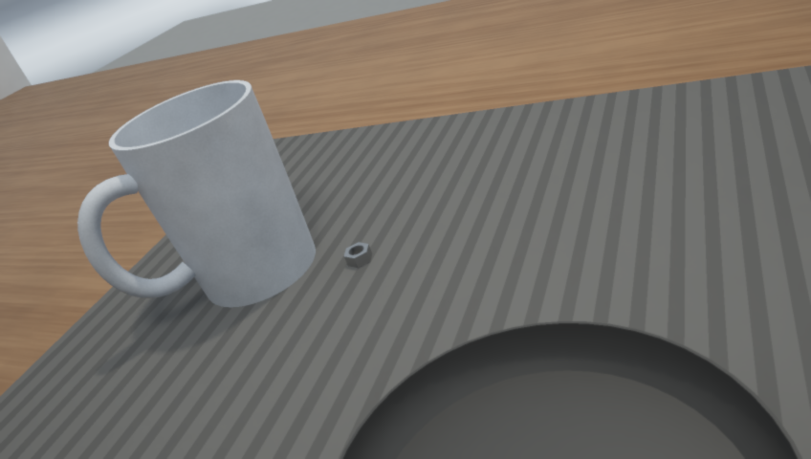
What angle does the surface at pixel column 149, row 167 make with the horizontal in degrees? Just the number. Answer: 89
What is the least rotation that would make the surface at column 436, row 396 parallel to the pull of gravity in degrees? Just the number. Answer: 34
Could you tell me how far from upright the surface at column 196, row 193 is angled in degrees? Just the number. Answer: 2
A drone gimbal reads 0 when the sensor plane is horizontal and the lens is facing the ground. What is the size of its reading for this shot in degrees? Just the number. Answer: 60
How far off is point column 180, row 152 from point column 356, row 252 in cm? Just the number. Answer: 10.6
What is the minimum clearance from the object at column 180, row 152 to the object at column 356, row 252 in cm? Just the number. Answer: 2.3
